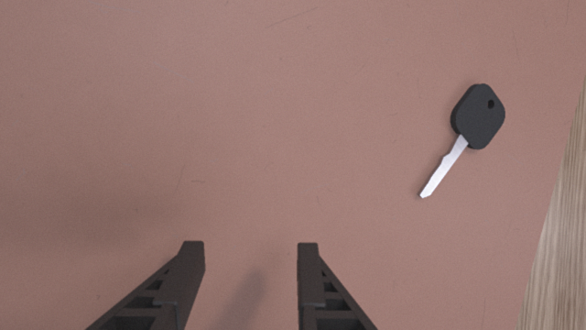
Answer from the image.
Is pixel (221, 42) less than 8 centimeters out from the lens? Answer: nope
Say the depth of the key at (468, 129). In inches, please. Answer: 6.0
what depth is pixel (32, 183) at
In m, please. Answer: 0.102
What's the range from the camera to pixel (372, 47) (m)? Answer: 0.134
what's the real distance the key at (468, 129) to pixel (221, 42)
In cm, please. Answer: 10.4
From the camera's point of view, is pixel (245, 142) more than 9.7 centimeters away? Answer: yep
